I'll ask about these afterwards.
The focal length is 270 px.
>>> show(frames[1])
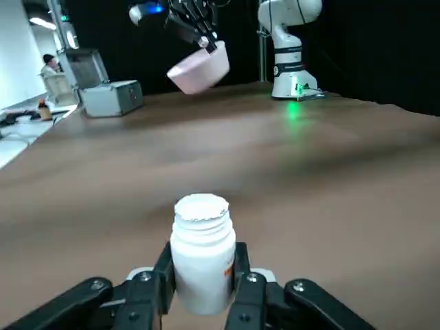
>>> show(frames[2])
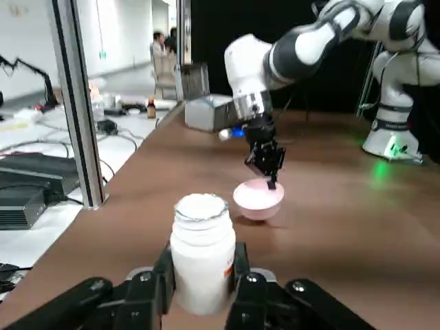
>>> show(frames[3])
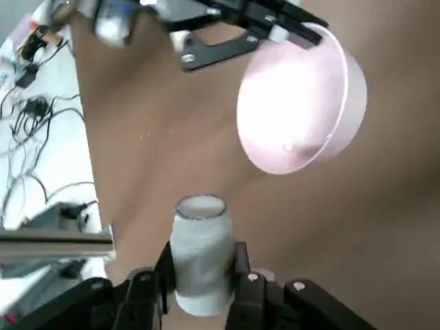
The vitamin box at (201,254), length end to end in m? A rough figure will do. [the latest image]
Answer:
0.06
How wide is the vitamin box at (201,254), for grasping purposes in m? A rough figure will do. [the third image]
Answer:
0.03
